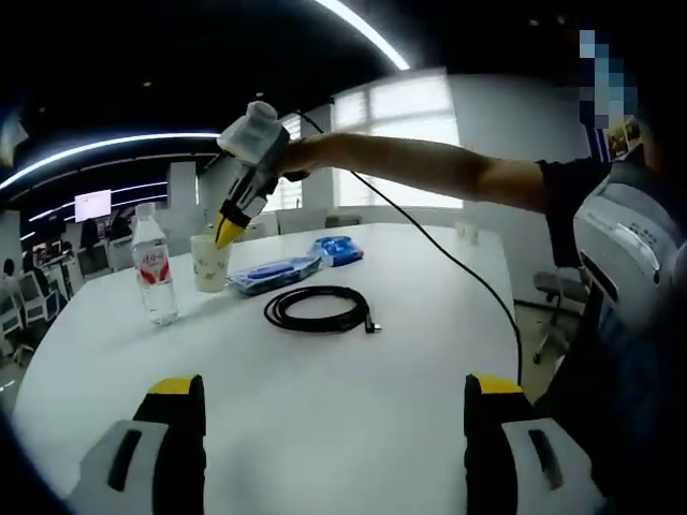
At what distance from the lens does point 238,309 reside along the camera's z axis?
0.314 meters

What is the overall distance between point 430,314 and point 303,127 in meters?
3.700

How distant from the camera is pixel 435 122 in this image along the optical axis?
1.952m

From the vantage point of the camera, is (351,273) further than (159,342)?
Yes

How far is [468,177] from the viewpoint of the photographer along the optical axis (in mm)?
271

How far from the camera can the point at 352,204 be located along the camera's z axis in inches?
114.50

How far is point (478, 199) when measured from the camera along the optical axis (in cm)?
29.0

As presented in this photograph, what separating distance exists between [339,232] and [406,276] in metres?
0.918

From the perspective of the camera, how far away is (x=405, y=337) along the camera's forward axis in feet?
0.772

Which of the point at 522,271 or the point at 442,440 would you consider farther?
the point at 522,271

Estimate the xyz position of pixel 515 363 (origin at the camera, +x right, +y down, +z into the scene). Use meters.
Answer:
(0.173, 0.089, 0.161)

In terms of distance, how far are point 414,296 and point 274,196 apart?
4025mm

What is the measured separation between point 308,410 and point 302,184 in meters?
3.539

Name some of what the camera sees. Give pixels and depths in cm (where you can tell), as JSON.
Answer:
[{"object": "clear water bottle", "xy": [154, 271]}, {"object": "office chair", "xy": [553, 295]}, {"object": "coiled black cable", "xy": [319, 308]}, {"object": "cup", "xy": [210, 263], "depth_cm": 29.3}, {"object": "white round table", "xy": [323, 429], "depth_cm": 12.5}]

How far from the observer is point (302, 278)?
0.449m

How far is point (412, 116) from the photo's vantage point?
208.1cm

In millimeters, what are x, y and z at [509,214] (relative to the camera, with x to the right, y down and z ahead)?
(1681, -586, 1750)

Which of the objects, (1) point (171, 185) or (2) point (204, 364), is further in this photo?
(1) point (171, 185)
